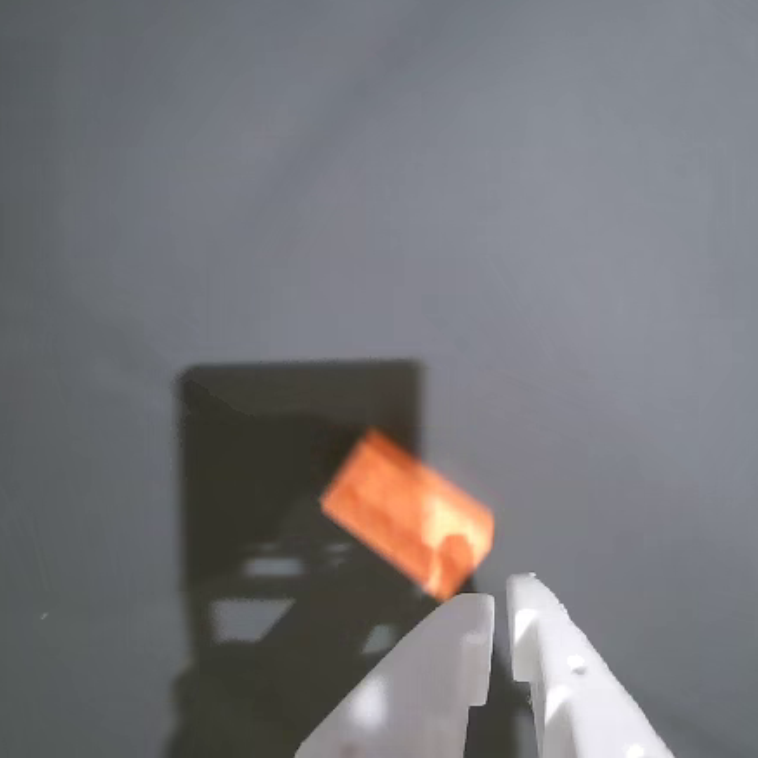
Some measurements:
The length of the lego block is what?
about 3.7 centimetres

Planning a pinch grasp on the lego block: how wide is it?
about 2.2 centimetres

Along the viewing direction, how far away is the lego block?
about 13.1 centimetres

